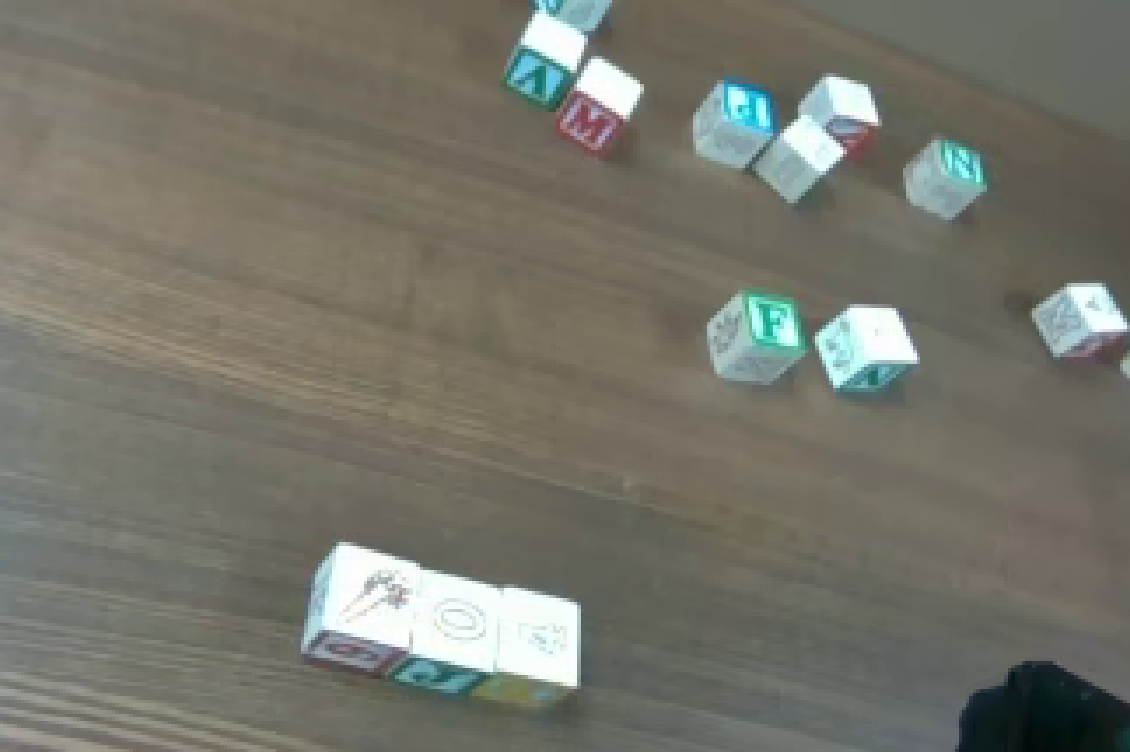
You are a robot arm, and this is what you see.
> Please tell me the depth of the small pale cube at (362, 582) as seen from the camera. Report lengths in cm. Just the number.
36.9
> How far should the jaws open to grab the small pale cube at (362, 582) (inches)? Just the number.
1.4
